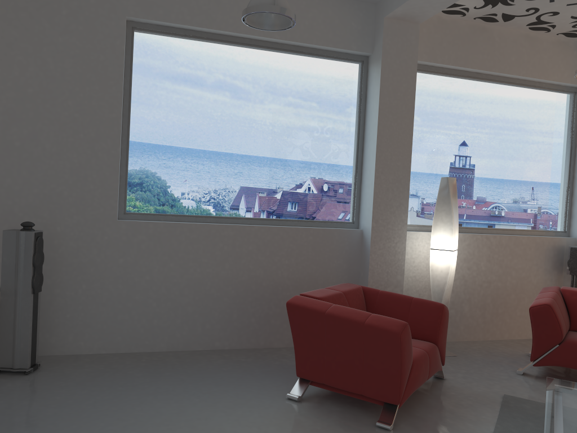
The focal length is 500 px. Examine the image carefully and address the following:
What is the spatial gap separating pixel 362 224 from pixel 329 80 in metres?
1.51

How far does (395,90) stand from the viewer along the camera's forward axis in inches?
196

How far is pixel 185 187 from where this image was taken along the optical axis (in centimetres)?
475

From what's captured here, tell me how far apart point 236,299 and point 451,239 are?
2.18 meters

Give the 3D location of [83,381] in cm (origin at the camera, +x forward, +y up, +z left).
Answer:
(380, -126, 156)

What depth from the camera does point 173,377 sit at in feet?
13.1

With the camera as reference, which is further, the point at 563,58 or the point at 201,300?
the point at 563,58

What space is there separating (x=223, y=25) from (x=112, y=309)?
280 cm

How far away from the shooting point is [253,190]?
4942 mm

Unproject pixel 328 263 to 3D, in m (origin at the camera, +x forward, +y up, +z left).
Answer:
(5.07, -0.48, -0.40)

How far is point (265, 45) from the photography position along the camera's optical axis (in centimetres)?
488

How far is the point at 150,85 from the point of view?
4.61 m

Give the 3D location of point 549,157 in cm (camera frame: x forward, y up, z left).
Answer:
(596, 70, -312)

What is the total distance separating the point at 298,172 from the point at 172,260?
1.52 meters

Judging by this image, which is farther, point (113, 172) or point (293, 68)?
point (293, 68)

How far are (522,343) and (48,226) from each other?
5065mm

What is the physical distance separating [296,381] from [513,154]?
3726 millimetres

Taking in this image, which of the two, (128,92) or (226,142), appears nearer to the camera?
(128,92)

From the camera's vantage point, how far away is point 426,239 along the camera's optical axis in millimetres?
5382

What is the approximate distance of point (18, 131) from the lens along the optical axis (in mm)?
4202

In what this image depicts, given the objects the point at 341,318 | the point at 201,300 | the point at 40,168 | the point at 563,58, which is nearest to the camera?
the point at 341,318

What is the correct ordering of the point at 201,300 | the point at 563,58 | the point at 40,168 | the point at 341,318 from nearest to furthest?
the point at 341,318
the point at 40,168
the point at 201,300
the point at 563,58

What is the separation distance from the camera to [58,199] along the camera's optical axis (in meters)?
4.32
